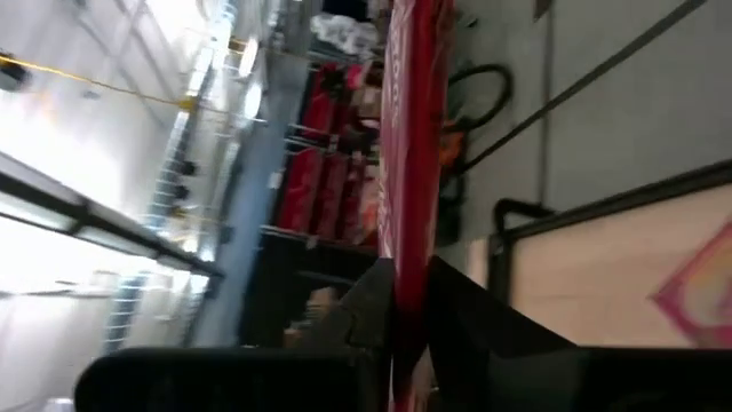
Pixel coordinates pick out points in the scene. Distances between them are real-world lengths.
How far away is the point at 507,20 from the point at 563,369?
3571mm

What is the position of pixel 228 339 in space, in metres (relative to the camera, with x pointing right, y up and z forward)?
(-1.641, -1.531, 4.324)

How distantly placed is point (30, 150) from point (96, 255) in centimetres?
126.2

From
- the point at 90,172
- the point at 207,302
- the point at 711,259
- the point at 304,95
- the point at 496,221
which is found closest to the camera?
the point at 711,259

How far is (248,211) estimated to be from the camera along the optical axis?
472.7 centimetres

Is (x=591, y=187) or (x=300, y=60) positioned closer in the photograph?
(x=591, y=187)

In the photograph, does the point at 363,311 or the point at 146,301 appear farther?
the point at 146,301

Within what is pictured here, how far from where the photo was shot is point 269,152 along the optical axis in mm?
4930

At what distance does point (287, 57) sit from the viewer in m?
5.294

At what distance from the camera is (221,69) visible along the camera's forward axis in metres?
4.621

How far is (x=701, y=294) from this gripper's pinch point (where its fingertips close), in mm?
437

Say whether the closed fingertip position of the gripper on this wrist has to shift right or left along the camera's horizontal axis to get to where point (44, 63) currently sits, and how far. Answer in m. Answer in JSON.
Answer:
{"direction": "left", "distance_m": 2.102}

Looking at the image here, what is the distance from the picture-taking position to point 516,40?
2785mm

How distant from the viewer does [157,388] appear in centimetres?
3.6

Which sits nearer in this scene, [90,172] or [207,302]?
[90,172]

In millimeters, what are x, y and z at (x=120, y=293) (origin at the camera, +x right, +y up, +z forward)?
(-2412, -824, 3572)

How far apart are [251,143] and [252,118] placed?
0.377 meters

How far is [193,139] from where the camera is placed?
439.9cm

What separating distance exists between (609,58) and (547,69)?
0.524 metres

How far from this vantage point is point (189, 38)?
13.523ft

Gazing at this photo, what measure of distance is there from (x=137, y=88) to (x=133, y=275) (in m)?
1.827

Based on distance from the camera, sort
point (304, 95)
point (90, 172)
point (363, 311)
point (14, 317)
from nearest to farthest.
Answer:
point (363, 311)
point (14, 317)
point (90, 172)
point (304, 95)

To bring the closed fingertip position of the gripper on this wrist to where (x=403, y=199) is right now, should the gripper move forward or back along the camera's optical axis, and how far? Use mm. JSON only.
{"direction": "back", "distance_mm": 27}

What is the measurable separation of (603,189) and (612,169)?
0.093 metres

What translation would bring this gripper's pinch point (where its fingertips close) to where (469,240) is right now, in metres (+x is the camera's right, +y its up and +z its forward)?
(0.759, -0.222, 2.688)

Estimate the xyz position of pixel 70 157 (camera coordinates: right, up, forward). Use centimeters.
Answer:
(-219.3, 38.1, 269.4)

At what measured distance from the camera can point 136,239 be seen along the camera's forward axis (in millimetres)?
2459
